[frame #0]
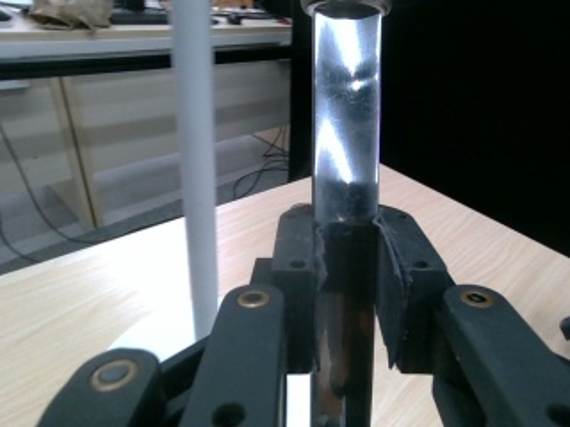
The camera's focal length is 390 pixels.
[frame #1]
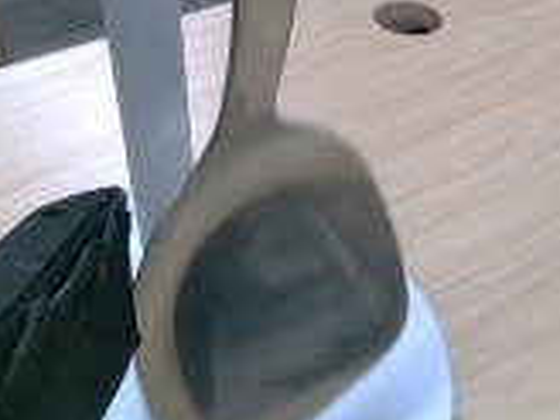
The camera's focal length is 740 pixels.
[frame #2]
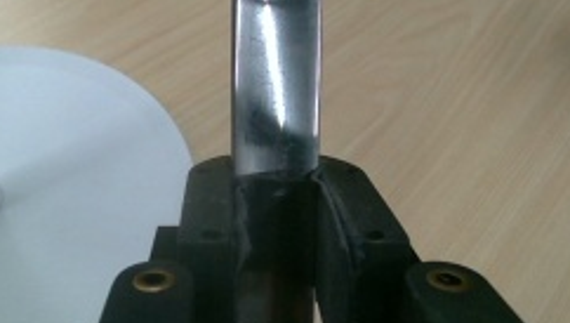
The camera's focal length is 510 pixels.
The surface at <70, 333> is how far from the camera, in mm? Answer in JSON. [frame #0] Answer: {"answer_mm": 389}
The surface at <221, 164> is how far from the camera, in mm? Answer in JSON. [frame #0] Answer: {"answer_mm": 2187}
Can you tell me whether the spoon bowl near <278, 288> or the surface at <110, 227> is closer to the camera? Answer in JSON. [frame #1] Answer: {"answer": "surface at <110, 227>"}
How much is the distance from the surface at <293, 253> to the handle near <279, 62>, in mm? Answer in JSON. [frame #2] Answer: {"answer_mm": 35}
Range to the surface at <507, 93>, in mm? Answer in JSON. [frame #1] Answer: {"answer_mm": 448}
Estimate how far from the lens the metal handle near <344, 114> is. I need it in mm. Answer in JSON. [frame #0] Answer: {"answer_mm": 91}
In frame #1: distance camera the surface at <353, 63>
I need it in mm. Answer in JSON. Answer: {"answer_mm": 468}
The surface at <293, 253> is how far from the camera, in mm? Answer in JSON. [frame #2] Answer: {"answer_mm": 95}
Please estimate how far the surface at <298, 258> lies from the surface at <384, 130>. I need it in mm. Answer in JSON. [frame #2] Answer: {"answer_mm": 219}
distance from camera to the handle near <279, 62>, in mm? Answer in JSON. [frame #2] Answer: {"answer_mm": 92}
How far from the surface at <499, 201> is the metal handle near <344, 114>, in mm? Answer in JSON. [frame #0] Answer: {"answer_mm": 1110}
